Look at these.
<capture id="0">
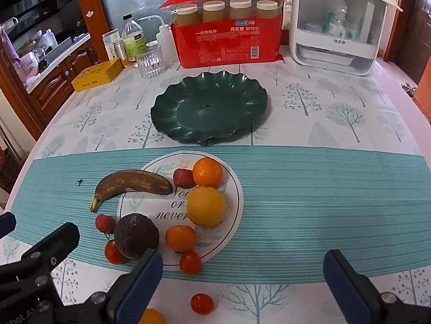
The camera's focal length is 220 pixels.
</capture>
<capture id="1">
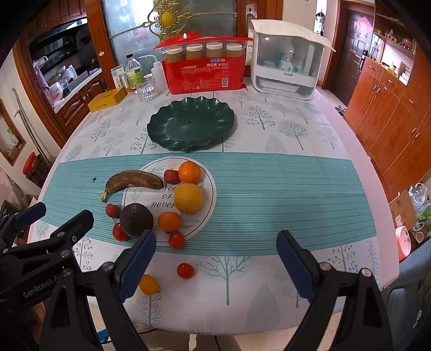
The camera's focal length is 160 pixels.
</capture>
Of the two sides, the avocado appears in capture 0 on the left.
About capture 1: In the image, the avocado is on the left.
